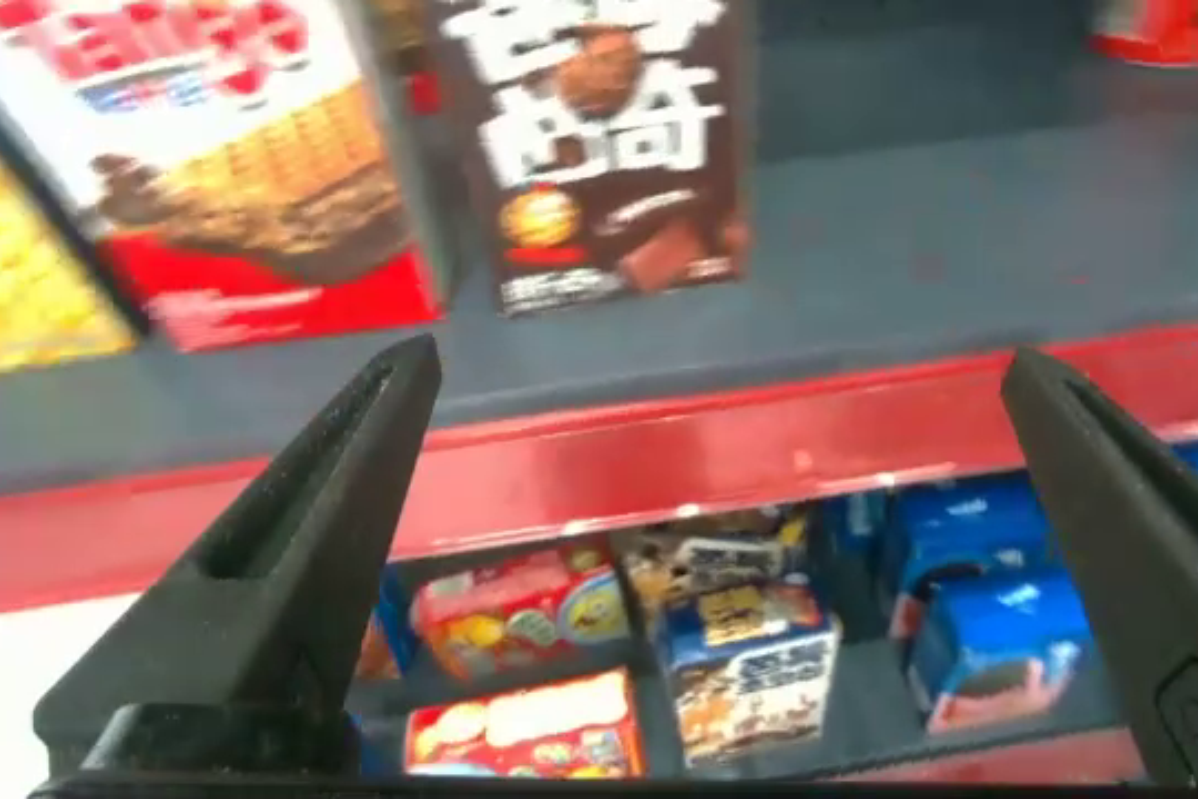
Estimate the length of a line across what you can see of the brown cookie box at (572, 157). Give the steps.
Physical size ≈ 9.0 cm
Endpoints: (460, 157), (744, 157)
Apparent size = 744 − 460 = 284 px
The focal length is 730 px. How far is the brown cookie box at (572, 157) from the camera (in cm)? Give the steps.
Depth = focal length × physical size ÷ apparent size = 730 × 9.0 ÷ 284 = 23.1 cm
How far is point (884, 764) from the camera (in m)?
0.516
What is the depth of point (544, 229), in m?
0.243
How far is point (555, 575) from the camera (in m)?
0.521
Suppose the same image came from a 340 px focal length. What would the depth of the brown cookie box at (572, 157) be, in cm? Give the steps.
Depth = focal length × physical size ÷ apparent size = 340 × 9.0 ÷ 284 = 10.8 cm
